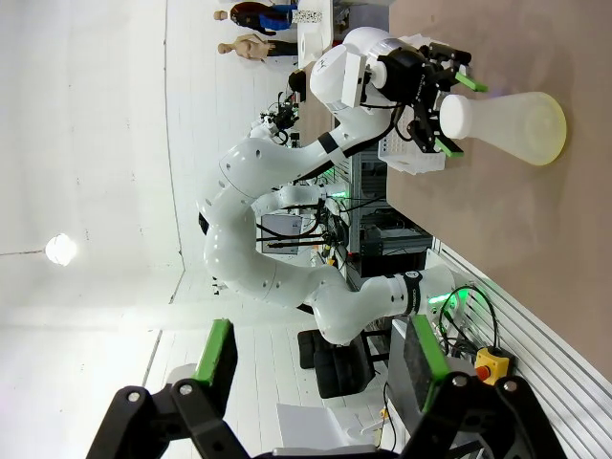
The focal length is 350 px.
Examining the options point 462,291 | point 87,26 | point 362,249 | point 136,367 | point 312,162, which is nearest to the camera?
point 312,162

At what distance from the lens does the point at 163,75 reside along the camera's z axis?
12.413 ft

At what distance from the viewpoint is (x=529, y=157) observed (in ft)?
1.25

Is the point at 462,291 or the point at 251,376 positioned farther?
the point at 251,376

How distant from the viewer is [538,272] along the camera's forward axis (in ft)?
1.41

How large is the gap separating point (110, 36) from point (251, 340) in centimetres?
410.4

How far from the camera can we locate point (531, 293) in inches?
17.54

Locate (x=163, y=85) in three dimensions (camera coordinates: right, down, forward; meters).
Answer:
(-1.811, -1.885, 3.829)

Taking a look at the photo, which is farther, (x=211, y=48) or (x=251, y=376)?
(x=211, y=48)

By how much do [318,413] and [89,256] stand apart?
4218 millimetres

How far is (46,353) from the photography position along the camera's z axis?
257.8 centimetres

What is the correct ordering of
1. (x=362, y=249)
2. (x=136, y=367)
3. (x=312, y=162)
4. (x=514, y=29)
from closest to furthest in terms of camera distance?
(x=514, y=29) → (x=312, y=162) → (x=362, y=249) → (x=136, y=367)

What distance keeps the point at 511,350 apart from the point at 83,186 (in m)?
4.83

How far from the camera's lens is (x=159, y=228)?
433.3cm

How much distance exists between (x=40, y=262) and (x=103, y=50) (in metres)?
3.08

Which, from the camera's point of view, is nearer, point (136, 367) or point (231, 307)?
point (136, 367)

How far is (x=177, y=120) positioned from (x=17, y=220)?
279.5 cm

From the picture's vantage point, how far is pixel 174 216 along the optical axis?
434.4 cm

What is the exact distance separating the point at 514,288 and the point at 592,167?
23.7cm

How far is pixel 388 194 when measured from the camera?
990 mm

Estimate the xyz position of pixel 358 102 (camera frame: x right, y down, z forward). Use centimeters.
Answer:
(6.9, -18.1, 44.8)

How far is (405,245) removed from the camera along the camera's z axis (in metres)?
2.20

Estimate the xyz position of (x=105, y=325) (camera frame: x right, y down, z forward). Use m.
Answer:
(-2.145, 0.959, 3.162)
